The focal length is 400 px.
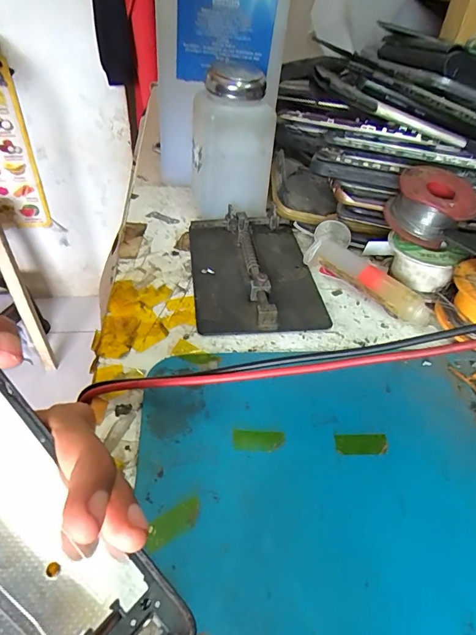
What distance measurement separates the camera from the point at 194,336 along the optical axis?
0.23 m

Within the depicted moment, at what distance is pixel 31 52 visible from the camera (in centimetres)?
111.2

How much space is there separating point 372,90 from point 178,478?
30.8cm

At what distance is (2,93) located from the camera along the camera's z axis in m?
1.14

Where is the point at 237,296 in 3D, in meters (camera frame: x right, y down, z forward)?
(0.000, -0.013, 0.251)

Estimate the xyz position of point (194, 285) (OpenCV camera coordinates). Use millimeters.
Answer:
(-28, -20, 258)

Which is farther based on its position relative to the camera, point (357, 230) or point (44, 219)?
point (44, 219)

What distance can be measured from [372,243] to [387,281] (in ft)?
0.16

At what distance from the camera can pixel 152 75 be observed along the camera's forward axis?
1.15 meters

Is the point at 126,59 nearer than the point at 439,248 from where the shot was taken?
No

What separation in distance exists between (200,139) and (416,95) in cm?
15.7

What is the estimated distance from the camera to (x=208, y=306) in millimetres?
243

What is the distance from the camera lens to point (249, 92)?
27.3cm

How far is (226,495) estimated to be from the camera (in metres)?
0.16

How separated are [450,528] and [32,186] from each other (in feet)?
4.89

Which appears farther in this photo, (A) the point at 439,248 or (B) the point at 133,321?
(A) the point at 439,248

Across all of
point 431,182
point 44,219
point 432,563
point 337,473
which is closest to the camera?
point 432,563

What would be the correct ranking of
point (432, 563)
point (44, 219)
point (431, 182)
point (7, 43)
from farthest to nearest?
point (44, 219)
point (7, 43)
point (431, 182)
point (432, 563)

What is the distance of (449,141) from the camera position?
0.30 m

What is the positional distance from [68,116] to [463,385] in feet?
4.38

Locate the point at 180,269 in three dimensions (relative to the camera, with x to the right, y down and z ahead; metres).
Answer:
(-0.039, -0.032, 0.271)

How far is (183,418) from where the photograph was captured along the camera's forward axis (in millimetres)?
185

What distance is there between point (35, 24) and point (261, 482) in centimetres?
135.5
